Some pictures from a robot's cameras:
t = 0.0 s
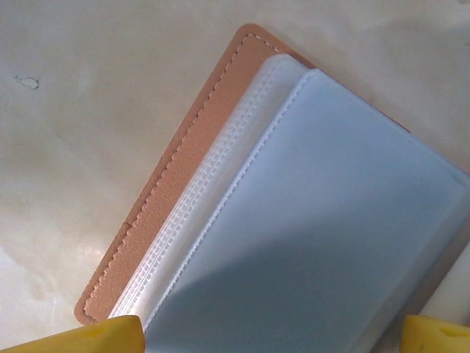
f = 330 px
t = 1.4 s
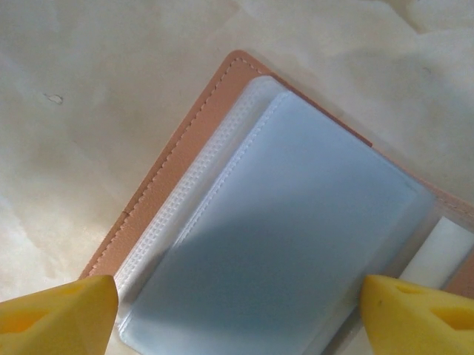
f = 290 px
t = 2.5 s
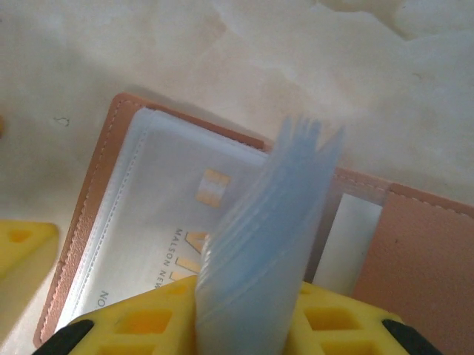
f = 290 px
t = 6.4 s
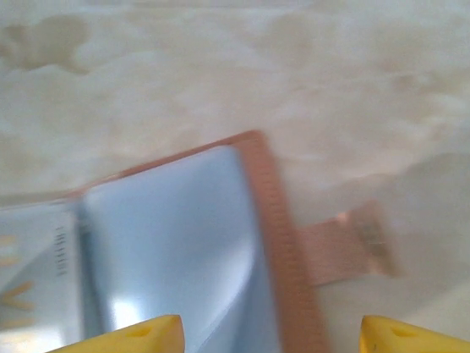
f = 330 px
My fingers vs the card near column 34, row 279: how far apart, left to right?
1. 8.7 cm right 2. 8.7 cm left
2. 8.7 cm left
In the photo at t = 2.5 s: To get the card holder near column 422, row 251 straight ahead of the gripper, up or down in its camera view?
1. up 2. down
1. up
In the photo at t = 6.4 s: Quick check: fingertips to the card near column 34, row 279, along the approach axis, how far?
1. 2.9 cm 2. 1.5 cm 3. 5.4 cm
1. 2.9 cm
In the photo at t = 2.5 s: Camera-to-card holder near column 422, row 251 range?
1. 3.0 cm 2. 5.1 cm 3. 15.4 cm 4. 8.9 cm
4. 8.9 cm
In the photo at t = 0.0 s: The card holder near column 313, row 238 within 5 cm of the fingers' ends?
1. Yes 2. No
1. Yes
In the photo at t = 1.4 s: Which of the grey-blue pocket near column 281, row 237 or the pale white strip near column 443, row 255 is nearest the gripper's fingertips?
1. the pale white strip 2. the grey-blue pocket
2. the grey-blue pocket
